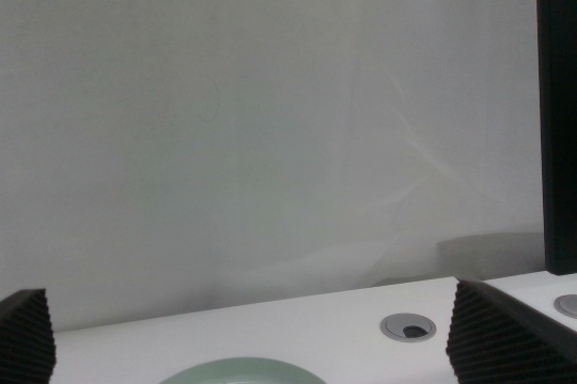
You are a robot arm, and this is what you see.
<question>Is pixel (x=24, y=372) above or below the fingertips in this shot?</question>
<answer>In the shot, pixel (x=24, y=372) is below the fingertips.</answer>
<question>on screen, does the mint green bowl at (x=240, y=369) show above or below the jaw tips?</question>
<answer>In the photo, the mint green bowl at (x=240, y=369) is below the jaw tips.</answer>
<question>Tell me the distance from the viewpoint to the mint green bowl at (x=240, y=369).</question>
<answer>The mint green bowl sits about 45.3 cm away.</answer>
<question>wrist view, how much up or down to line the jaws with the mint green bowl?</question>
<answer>23.8 cm down.</answer>
